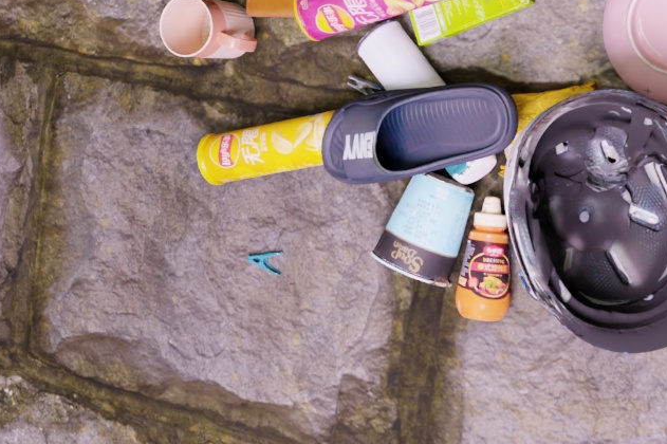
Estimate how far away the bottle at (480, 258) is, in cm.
118.8
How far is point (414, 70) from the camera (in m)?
1.173
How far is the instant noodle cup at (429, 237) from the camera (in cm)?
119.7
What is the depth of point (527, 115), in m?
1.140
